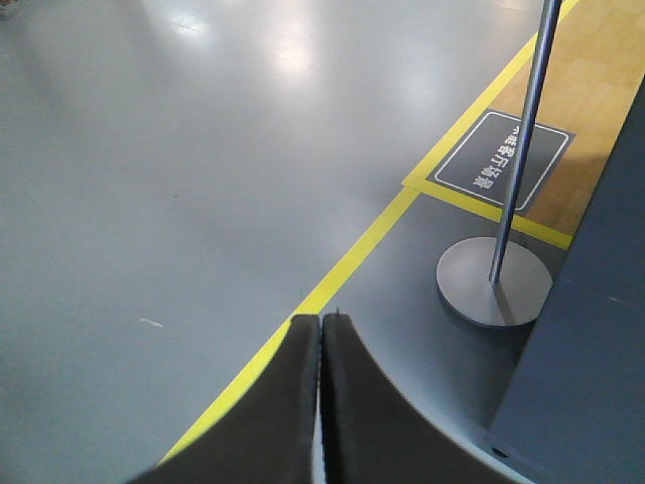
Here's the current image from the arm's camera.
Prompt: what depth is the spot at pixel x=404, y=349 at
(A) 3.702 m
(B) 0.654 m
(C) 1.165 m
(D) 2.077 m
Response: (C)

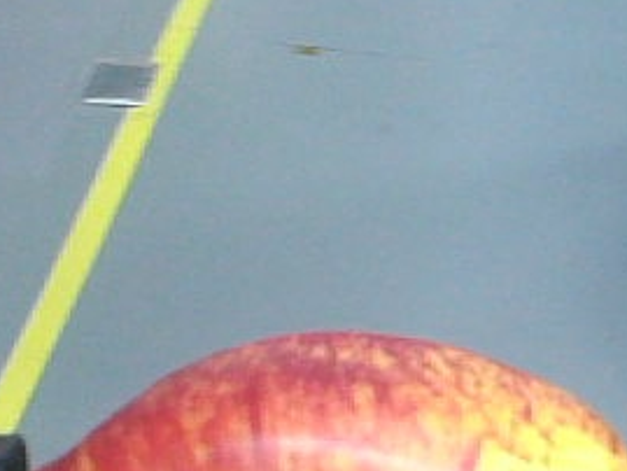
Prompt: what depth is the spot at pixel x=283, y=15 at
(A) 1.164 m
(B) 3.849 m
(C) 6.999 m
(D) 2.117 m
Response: (D)

